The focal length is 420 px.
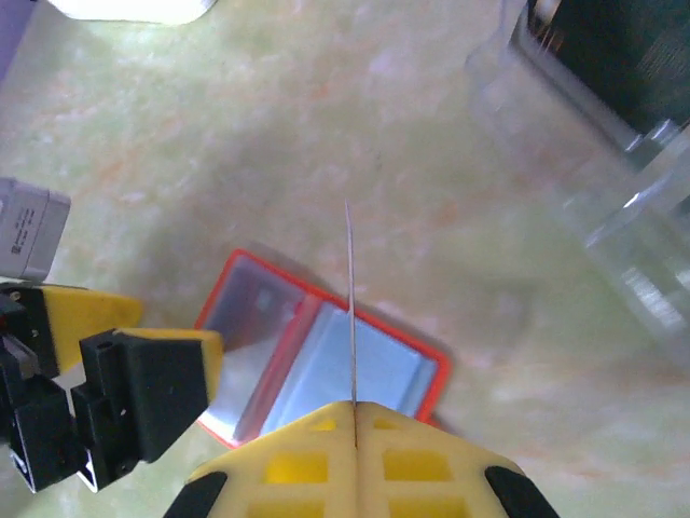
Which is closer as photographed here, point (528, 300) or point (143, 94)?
point (528, 300)

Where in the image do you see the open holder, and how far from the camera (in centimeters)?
[372, 372], 21.1 centimeters

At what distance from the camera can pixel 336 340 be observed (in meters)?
0.223

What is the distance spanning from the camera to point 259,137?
0.288 m

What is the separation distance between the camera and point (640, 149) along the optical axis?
0.494 feet

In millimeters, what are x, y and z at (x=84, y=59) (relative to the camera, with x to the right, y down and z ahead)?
(-262, -198, 412)

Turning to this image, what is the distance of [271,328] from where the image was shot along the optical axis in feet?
0.792

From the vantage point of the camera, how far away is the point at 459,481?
61mm

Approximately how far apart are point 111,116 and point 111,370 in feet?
0.944

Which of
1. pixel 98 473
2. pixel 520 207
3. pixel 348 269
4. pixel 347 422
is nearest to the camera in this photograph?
pixel 347 422

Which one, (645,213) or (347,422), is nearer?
(347,422)

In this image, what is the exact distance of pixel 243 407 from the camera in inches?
9.34

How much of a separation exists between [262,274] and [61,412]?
0.386 ft

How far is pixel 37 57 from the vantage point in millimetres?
456

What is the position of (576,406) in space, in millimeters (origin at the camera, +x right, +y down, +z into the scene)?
(97, 62, 177)

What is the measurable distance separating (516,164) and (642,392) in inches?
4.50

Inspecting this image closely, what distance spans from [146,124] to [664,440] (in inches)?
15.38

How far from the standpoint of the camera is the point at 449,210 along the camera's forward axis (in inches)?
8.63
